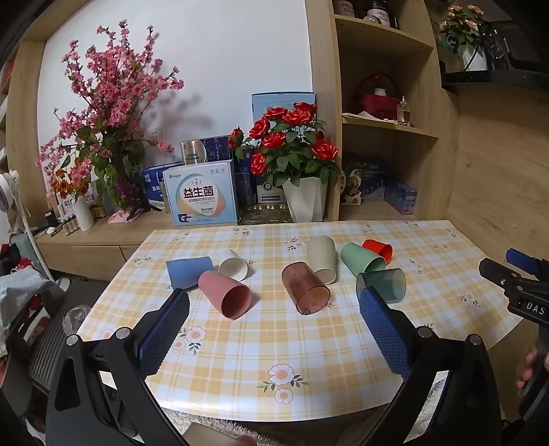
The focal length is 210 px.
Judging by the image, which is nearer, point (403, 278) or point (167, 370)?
point (167, 370)

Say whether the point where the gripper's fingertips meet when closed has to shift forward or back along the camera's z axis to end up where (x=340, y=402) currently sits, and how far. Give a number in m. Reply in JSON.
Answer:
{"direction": "forward", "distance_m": 0.088}

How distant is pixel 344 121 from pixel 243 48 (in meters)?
0.67

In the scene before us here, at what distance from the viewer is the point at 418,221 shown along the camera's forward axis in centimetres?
77.6

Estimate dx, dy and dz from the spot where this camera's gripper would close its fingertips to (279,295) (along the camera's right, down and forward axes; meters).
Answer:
(0.013, 0.111, 0.309)

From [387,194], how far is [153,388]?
3.743 feet

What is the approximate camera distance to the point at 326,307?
1.306ft

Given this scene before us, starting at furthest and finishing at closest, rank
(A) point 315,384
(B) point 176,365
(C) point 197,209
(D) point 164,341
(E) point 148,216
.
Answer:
1. (E) point 148,216
2. (C) point 197,209
3. (B) point 176,365
4. (A) point 315,384
5. (D) point 164,341

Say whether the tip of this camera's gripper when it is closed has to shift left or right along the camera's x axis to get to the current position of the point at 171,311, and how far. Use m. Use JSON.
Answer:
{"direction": "left", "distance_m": 0.049}

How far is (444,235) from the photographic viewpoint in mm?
601

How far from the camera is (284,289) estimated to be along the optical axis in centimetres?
45.5

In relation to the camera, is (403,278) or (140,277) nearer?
(403,278)

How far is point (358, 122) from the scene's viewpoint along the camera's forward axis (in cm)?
56.5

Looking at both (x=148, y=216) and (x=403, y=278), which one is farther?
(x=148, y=216)

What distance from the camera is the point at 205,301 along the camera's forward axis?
1.403ft

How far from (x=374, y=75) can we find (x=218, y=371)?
113.7 cm

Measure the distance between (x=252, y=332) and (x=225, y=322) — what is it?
0.196 feet

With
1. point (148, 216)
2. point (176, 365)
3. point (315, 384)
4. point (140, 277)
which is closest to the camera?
point (315, 384)

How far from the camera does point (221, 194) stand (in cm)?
78.2

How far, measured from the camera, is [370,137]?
0.91 metres

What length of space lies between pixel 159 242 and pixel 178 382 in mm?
522

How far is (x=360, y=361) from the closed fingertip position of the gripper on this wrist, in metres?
0.28

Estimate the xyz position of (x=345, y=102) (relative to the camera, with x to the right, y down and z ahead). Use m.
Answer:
(0.333, -0.575, 0.805)

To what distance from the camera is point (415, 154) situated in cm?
74.7

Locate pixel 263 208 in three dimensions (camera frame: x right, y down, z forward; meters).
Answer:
(-0.043, -0.088, 0.941)

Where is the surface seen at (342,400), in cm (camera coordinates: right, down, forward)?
(10.3, 25.5, 22.0)

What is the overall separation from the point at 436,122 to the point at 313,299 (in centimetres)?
79.0
